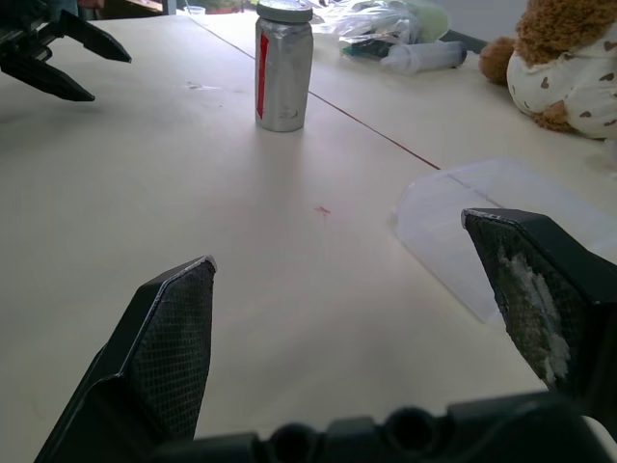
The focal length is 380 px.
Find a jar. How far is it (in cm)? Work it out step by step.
Pixel: (284, 68)
Edge pixels: (254, 66), (311, 66)
Size in pixels = 311 - 254 = 57 px
Actual size ≈ 5.0 cm
Distance = focal length × actual size / size in pixels = 380 × 5.0 / 57 = 33.3 cm
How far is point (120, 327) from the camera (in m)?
0.068
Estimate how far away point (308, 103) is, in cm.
42.7
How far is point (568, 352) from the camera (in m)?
0.062
